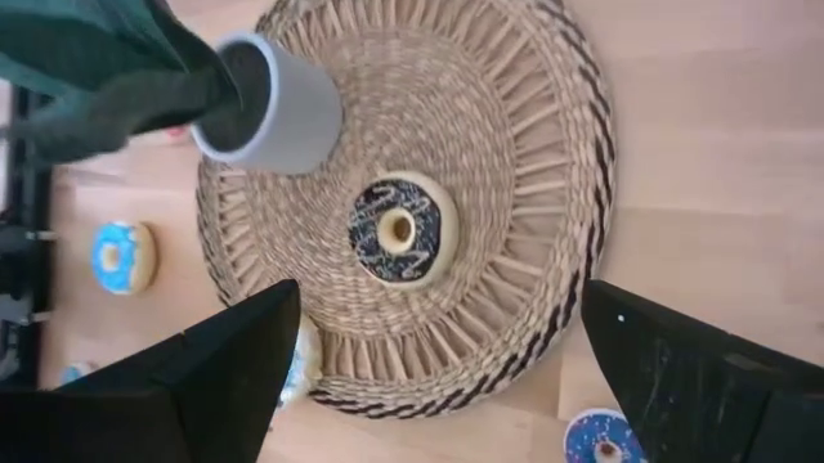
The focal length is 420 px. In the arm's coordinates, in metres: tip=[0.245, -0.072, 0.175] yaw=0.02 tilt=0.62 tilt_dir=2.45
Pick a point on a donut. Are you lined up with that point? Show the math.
Donut: pixel (404, 212)
Spot straight below the gripper: (560, 265)
Error right in the image ≈ -0.098 m
Error up in the image ≈ 0.035 m
Image right, in the arm's axes = (cos(yaw), sin(yaw)) = (cos(0.02), sin(0.02)) = (1.000, 0.020)
Image up, in the arm's axes = (-sin(yaw), cos(yaw)) = (-0.020, 1.000)
Move = error right · image right + error up · image up = -0.098 · (1.000, 0.020) + 0.035 · (-0.020, 1.000) = (-0.099, 0.033) m
New position = tip + move = (0.245, -0.072) + (-0.099, 0.033) = (0.146, -0.039) m
Length of the move = √((-0.099)² + 0.033²) = 0.104 m
Lined up (within 0.02 m)? 0.104 ≥ 0.02, so no
